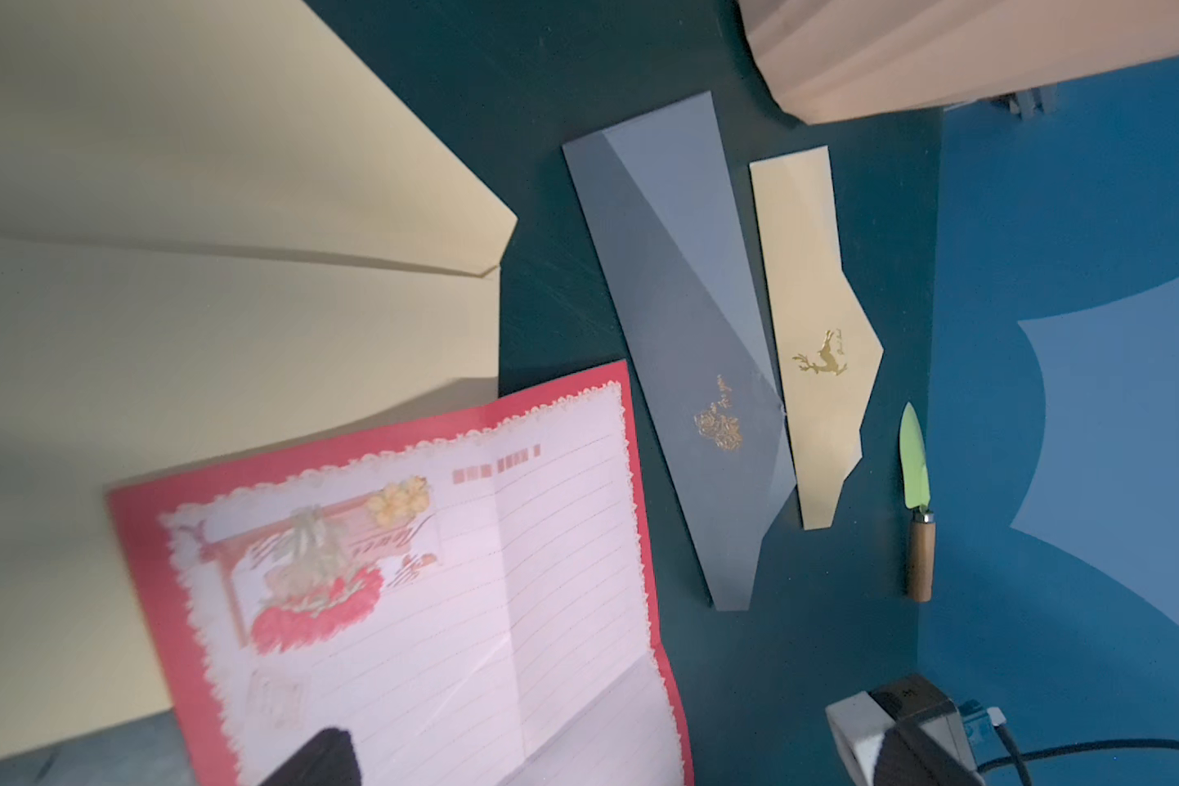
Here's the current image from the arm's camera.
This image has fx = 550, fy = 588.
Operator: Starting at the gold emblem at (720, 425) in the picture, which direction, right or left, leads horizontally to the cream envelope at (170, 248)?
a: right
b: left
Robot: b
Operator: To bring the gold emblem toward the cream envelope, should the gripper drag it rightward in the image?
a: yes
b: no
Robot: b
Operator: If the lens is focused on the cream envelope, should I tell the photographer to turn the focus farther or nearer to sharpen the gold emblem?
a: nearer
b: farther
Robot: b
